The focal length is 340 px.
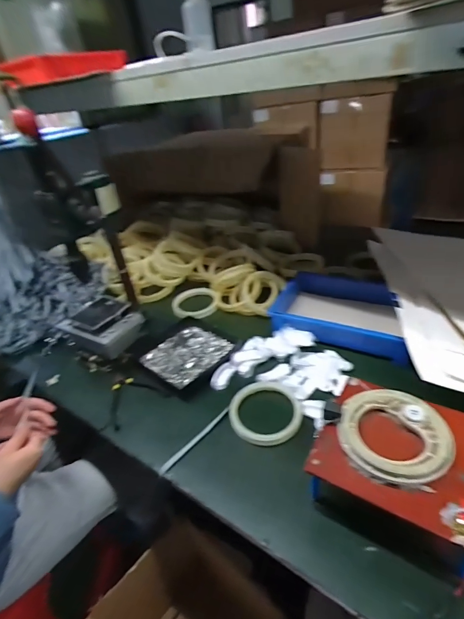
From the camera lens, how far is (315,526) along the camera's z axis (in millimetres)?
485

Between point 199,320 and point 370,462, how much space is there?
528 millimetres

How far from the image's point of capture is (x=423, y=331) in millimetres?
638

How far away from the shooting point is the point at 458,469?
41.5 centimetres

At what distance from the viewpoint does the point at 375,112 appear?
5.338 ft

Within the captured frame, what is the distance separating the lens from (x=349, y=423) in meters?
0.463

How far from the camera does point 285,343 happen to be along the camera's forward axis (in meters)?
0.768

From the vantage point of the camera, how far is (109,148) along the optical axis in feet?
4.866

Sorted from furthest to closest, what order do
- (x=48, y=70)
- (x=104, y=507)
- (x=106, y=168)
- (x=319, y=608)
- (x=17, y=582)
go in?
(x=106, y=168)
(x=48, y=70)
(x=104, y=507)
(x=17, y=582)
(x=319, y=608)

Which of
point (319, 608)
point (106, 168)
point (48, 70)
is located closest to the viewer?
point (319, 608)

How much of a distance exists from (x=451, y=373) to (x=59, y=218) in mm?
722

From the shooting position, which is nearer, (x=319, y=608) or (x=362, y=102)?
(x=319, y=608)

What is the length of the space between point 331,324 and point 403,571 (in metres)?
0.415

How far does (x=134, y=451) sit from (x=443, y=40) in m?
0.710

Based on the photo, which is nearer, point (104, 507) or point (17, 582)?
point (17, 582)

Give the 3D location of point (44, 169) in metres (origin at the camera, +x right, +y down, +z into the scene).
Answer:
(-0.319, -0.238, 0.585)

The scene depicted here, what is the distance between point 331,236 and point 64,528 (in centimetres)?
101.4

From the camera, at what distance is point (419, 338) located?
61.9cm

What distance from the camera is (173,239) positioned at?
102.5cm

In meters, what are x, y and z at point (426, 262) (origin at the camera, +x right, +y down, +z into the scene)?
(0.504, -0.121, 0.892)

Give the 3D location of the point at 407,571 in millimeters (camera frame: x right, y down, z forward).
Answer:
(225, 337, 442)

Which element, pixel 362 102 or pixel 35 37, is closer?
pixel 35 37

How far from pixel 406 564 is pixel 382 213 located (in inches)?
66.71
